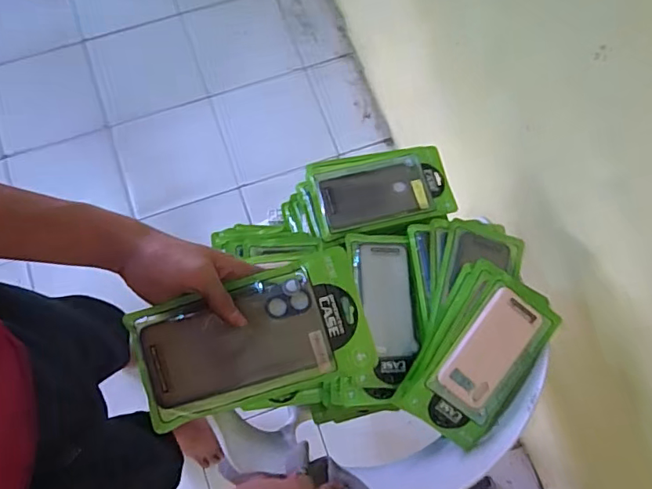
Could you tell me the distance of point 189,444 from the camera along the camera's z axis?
1211mm

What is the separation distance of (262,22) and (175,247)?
133.0 cm

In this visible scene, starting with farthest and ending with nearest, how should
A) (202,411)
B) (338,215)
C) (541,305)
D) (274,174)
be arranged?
1. (274,174)
2. (338,215)
3. (541,305)
4. (202,411)

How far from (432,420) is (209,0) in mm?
1434

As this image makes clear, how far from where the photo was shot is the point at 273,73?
5.017ft

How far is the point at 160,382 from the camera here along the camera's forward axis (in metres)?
0.46

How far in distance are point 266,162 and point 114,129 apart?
18.04 inches

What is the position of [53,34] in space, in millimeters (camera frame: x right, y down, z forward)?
(-813, -628, 1530)

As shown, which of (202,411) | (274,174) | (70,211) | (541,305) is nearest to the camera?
(70,211)

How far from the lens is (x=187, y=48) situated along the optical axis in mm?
1559

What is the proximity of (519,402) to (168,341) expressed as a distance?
1.446 feet

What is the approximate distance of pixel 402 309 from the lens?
714mm

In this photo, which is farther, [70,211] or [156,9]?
[156,9]

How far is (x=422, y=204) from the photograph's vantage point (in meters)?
0.76

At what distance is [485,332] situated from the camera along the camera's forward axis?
0.65 m

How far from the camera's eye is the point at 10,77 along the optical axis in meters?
1.52

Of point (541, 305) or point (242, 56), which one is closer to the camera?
point (541, 305)

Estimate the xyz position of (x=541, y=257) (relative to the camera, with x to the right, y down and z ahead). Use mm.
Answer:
(365, 22, 870)

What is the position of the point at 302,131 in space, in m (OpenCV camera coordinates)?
(-0.068, -0.334, 1.510)

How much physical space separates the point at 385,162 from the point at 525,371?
35.1 centimetres

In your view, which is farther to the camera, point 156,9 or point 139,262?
point 156,9

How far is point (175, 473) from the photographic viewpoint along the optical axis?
85.9 cm

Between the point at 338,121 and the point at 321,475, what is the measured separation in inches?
42.82
